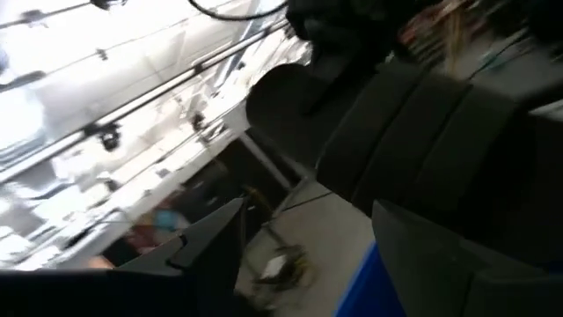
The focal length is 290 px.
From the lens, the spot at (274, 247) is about 3.83 m away.
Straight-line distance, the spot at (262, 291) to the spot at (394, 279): 3.44 m.
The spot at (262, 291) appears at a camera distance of 3.20 m.
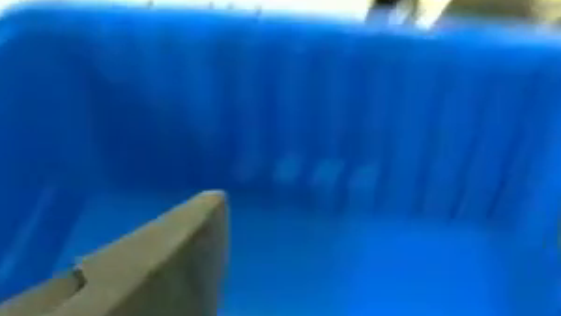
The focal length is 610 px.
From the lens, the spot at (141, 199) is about 0.54 m away.
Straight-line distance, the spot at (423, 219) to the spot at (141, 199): 0.24 m.
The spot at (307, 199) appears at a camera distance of 0.52 m.
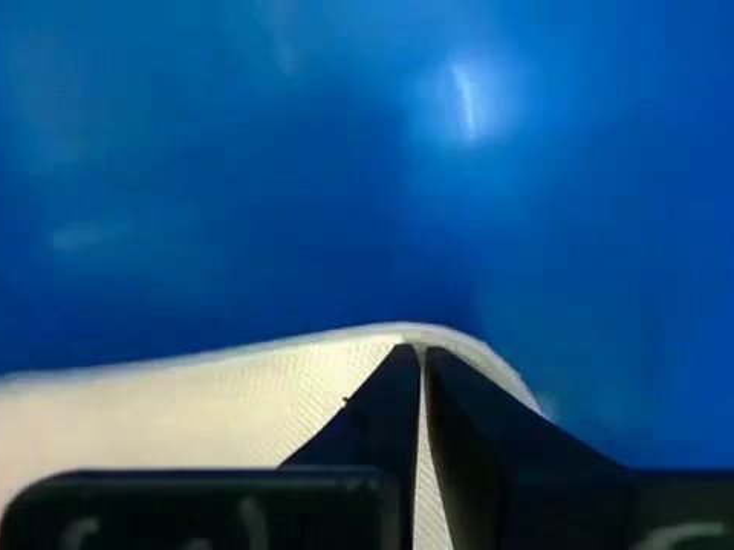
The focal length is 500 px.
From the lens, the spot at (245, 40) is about 0.12 m away.
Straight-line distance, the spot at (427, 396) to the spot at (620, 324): 0.07 m.
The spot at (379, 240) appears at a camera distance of 0.13 m.
